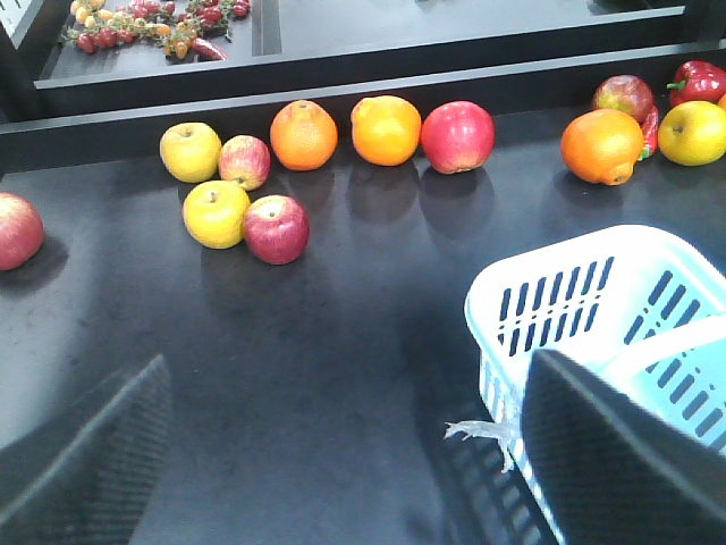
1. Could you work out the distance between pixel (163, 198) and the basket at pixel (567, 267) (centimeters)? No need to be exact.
53
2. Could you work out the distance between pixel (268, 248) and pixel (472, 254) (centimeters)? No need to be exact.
24
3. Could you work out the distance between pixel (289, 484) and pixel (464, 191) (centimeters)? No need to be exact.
42
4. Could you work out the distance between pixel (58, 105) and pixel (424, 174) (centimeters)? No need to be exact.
56
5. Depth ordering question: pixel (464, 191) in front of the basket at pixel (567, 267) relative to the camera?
no
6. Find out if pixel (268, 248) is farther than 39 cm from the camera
yes
